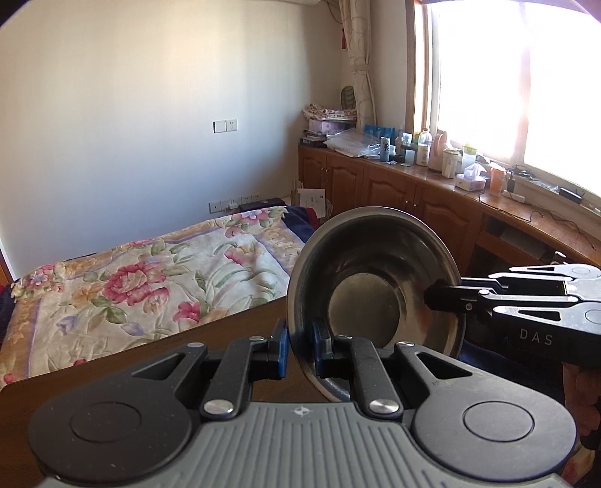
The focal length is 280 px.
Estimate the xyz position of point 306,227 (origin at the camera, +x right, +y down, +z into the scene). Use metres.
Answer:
(0.006, -0.159, 1.224)

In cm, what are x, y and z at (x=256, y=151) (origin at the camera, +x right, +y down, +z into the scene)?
(-33.8, -78.6, 183.8)

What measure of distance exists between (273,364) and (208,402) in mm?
36

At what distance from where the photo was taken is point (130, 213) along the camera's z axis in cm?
156.7

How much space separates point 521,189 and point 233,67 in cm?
181.4

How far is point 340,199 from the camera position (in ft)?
5.69

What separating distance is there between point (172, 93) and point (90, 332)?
1456 millimetres

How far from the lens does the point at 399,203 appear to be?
52.16 inches

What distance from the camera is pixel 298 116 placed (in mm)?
1855

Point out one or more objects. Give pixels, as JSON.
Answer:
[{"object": "wooden counter", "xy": [233, 338]}]

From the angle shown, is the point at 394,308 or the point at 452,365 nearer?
the point at 452,365

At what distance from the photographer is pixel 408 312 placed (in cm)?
19.9

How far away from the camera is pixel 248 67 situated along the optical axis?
1.51m

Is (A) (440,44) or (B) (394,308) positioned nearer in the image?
(B) (394,308)

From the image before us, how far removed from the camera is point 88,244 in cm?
147.2

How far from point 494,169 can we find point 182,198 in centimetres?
181.7

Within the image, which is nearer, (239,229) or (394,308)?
(394,308)

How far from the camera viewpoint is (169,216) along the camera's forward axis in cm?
172.7
